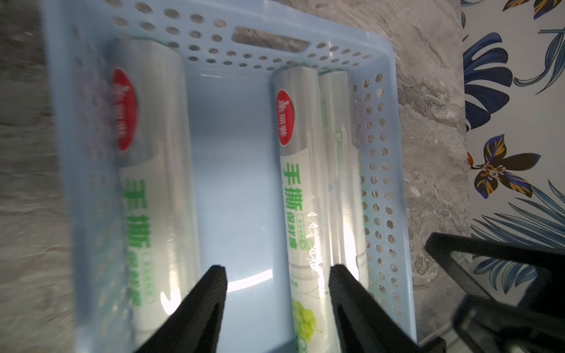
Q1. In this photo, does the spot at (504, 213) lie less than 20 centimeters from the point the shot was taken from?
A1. No.

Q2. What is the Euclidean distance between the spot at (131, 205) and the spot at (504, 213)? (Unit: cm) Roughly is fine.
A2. About 69 centimeters.

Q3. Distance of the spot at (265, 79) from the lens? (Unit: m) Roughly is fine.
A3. About 0.21 meters.

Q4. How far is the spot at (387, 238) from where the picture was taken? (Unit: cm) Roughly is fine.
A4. About 21 centimeters.

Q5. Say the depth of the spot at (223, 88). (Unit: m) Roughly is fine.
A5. About 0.19 meters.

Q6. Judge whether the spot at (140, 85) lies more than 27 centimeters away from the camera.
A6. No.

